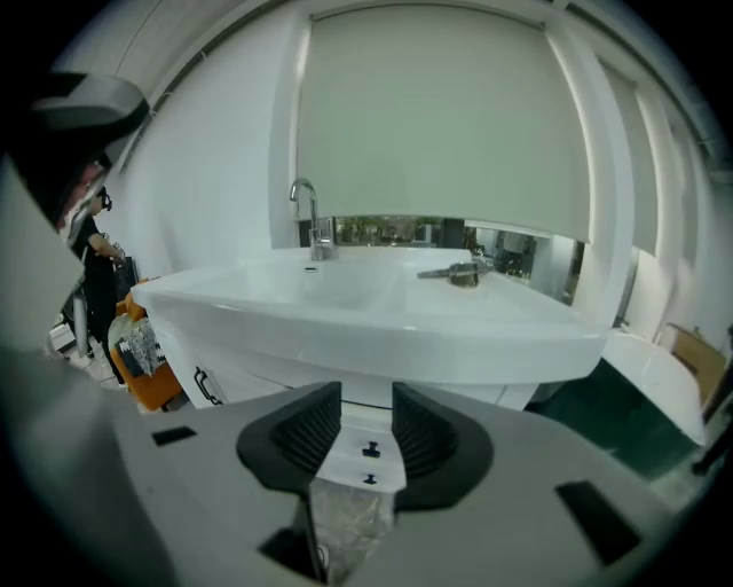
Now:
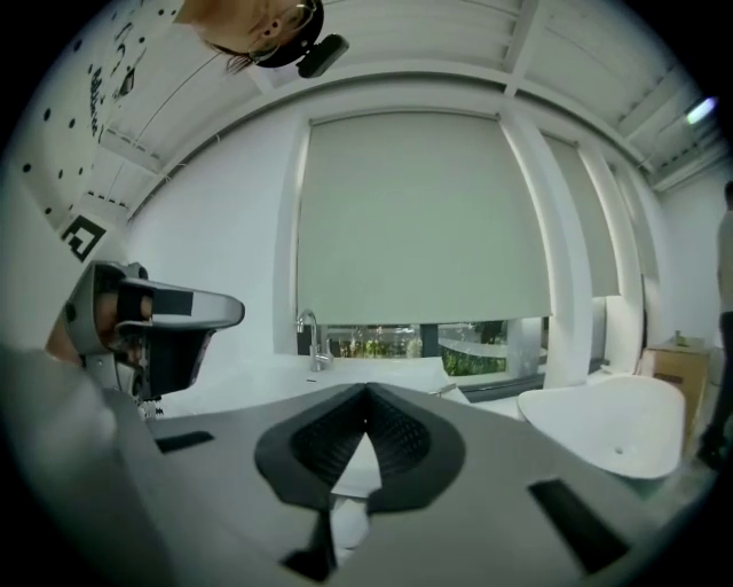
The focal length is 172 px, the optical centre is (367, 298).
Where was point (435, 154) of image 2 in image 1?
[464, 44]
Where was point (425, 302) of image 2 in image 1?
[449, 193]
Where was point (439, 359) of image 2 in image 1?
[465, 251]
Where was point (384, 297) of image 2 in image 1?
[400, 185]
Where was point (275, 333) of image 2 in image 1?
[273, 228]
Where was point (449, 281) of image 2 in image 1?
[479, 173]
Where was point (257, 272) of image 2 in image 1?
[251, 164]
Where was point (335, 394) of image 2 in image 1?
on the gripper
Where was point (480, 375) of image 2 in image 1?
hidden
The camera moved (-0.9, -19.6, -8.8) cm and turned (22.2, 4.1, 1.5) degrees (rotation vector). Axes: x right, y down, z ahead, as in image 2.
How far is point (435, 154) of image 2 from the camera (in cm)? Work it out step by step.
Match in image 1: (464, 44)
Lens distortion: too large to triangulate
Depth by eye ~ 86.8 cm
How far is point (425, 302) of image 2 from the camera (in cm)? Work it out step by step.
Match in image 1: (449, 193)
Lens distortion: too large to triangulate
Depth by eye ~ 85.4 cm
